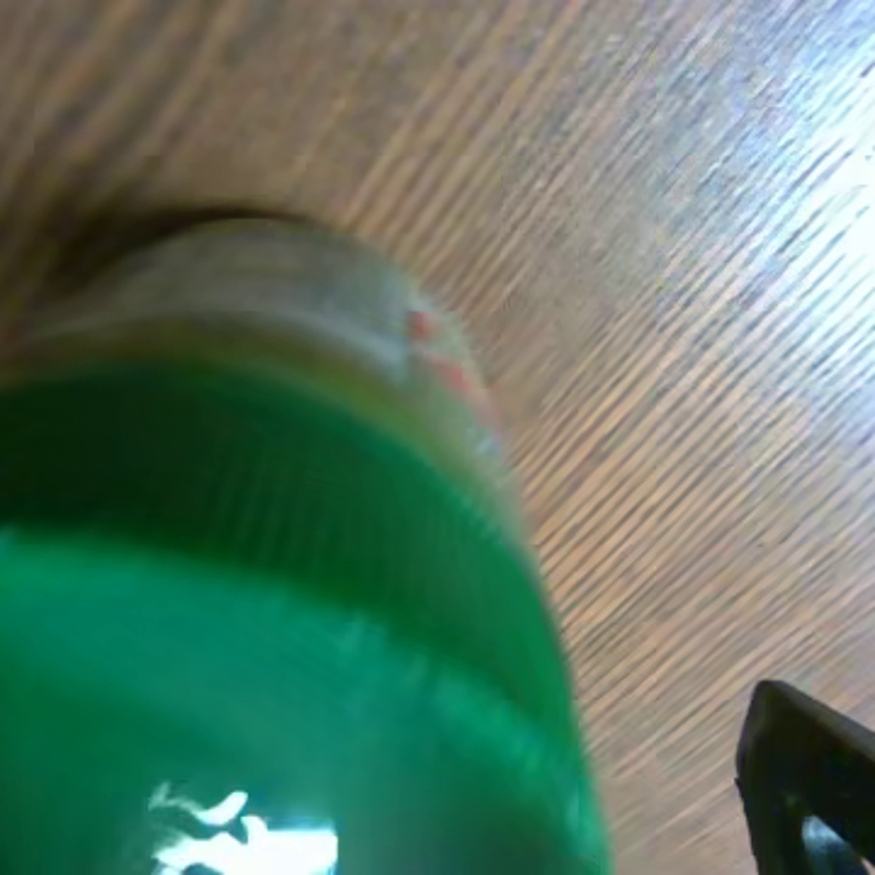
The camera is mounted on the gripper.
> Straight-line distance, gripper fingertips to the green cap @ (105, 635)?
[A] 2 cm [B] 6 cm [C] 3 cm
[B]
